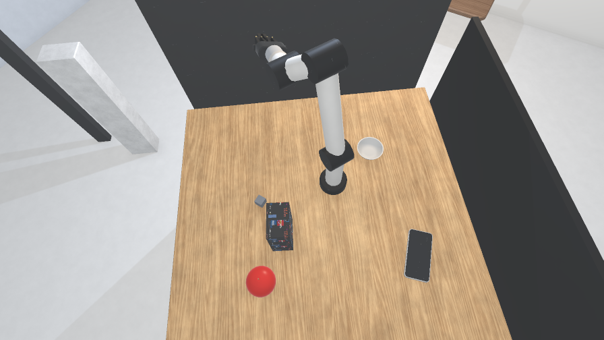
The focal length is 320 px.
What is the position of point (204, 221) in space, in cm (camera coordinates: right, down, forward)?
(-31.2, 16.5, 100.8)

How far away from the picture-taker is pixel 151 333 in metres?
1.570

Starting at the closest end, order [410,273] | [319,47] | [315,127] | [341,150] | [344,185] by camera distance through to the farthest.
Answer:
1. [319,47]
2. [341,150]
3. [410,273]
4. [344,185]
5. [315,127]

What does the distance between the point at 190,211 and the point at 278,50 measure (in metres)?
0.583

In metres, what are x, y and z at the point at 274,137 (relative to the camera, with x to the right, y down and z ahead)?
(-0.101, -0.116, 1.141)

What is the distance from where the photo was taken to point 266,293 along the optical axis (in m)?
0.854

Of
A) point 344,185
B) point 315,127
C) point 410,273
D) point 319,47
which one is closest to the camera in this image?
point 319,47

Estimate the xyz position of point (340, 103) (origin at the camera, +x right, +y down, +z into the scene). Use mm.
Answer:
(88, -154, 730)

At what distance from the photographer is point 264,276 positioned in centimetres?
85.2

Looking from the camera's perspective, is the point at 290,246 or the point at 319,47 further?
the point at 290,246

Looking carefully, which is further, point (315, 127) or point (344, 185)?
point (315, 127)

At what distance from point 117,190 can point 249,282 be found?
1477 millimetres

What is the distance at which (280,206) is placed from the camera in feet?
2.816

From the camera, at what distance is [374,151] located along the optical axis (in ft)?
3.597

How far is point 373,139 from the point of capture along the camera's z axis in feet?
3.593

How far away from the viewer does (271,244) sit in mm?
882

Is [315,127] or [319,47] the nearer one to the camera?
[319,47]

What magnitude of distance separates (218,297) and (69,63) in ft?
3.980

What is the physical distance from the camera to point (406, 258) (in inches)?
36.47

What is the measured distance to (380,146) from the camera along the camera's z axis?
3.564 feet

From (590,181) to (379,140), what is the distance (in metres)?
1.603

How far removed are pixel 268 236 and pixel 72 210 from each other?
5.479ft

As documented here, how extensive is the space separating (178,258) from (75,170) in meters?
1.522
